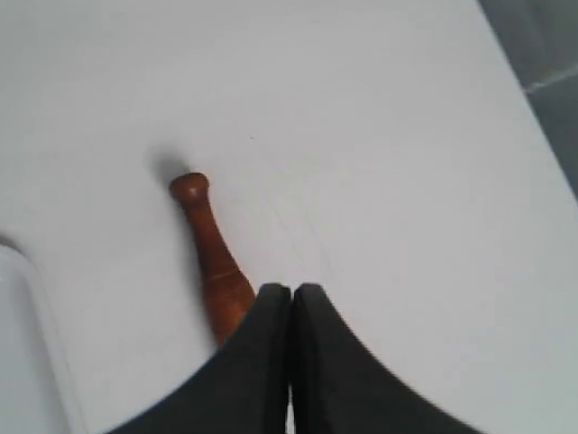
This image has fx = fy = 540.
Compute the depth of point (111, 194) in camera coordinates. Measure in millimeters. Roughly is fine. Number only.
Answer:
325
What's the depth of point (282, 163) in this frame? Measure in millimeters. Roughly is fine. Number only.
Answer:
367
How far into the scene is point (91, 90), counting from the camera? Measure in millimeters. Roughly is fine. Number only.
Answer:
335
